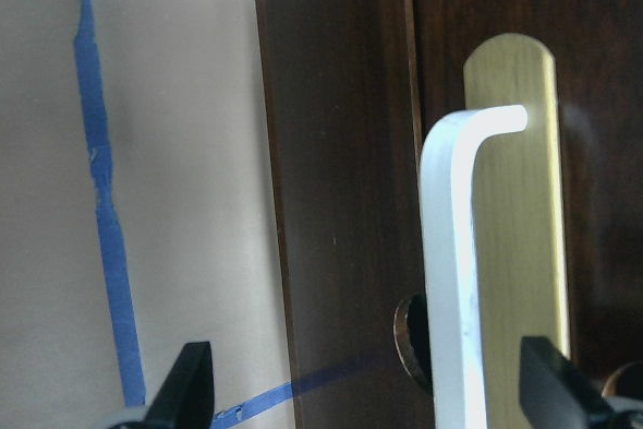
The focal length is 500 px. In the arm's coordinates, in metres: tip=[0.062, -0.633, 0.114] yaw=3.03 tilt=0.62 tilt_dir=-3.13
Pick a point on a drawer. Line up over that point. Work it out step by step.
Drawer: pixel (615, 69)
Spot straight below the gripper: (207, 273)
Gap right in the picture ≈ 0.031 m
Gap up in the picture ≈ 0.083 m
Picture right, in the arm's axes = (cos(yaw), sin(yaw)) = (cos(3.03), sin(3.03)) = (-0.994, 0.111)
Picture up, in the arm's axes = (-sin(yaw), cos(yaw)) = (-0.111, -0.994)
Move = gap right · picture right + gap up · picture up = 0.031 · (-0.994, 0.111) + 0.083 · (-0.111, -0.994) = (-0.040, -0.079) m
New position = tip + move = (0.062, -0.633) + (-0.040, -0.079) = (0.022, -0.712) m
Distance to move = √((-0.040)² + (-0.079)²) = 0.089 m
Lined up before the move (within 0.02 m)? 0.089 ≥ 0.02, so no
